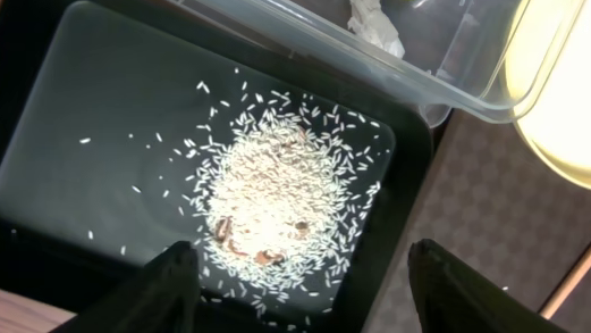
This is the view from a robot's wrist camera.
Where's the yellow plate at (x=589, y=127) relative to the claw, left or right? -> right
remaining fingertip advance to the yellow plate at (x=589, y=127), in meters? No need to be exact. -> 0.19
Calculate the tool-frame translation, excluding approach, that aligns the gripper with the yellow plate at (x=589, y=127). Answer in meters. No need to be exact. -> right: 0.23 and down: 0.05
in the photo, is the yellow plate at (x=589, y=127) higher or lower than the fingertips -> higher
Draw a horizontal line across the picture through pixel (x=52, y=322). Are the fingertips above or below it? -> above
